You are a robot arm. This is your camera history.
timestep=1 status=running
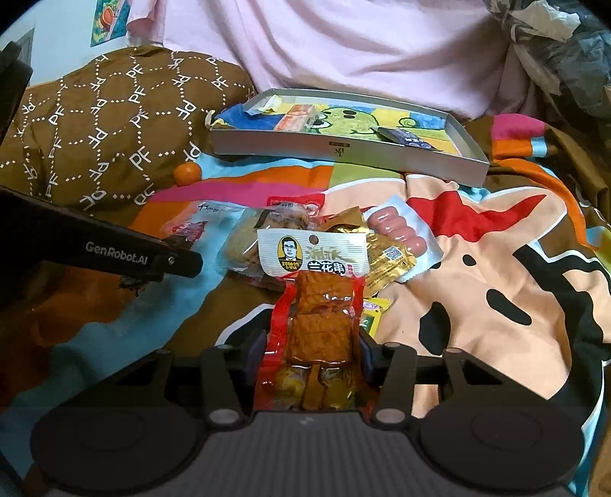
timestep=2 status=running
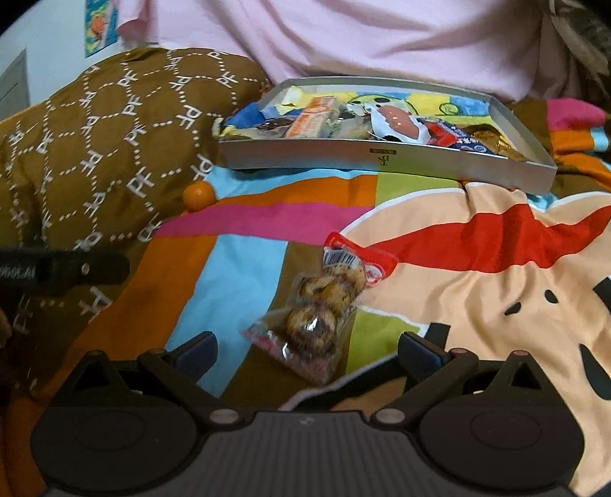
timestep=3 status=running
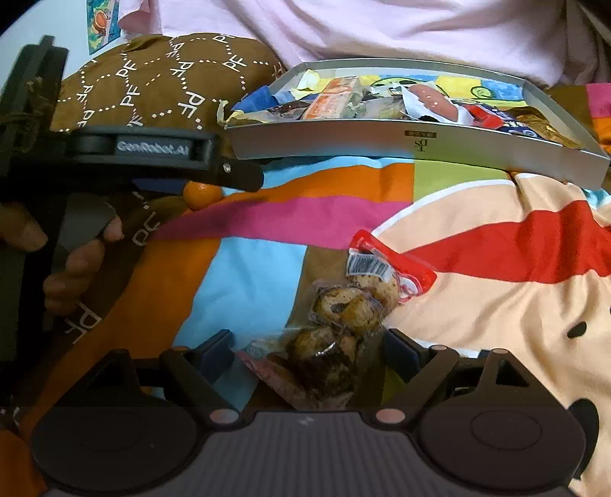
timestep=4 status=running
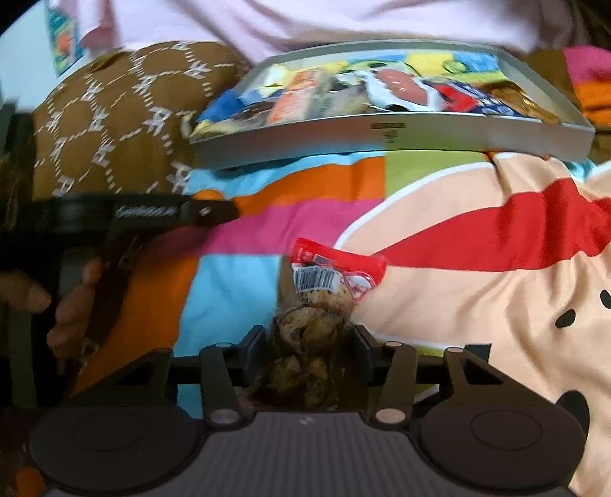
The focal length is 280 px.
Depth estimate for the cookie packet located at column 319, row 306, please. 5.2 inches from the camera.
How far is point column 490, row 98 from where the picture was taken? 6.4 inches, roughly.
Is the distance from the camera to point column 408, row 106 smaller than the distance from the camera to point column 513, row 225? no
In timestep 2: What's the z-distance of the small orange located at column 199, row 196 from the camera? Maybe 10.6 inches.
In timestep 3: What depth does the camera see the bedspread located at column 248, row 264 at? Somewhere near 7.0 inches.
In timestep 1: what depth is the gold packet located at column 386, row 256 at Estimated at 9.2 inches.
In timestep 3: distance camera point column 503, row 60 The camera is 10.4 inches from point column 503, row 60.
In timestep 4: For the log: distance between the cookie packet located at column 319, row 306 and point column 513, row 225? Somewhere around 5.3 inches.
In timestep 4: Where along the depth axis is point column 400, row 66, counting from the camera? 11.5 inches.
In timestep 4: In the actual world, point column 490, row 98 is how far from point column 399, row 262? They're about 6.3 inches apart.
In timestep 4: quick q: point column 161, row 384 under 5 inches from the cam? yes
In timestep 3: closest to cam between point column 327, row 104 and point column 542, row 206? Point column 542, row 206, I think.
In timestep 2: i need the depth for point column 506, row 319 It's roughly 6.3 inches from the lens.
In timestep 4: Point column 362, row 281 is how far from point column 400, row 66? About 12.5 inches.
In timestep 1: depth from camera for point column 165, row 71 Around 13.9 inches.
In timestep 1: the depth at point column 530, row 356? Estimated at 5.2 inches.
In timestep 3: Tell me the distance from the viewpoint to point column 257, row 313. Close to 6.4 inches.
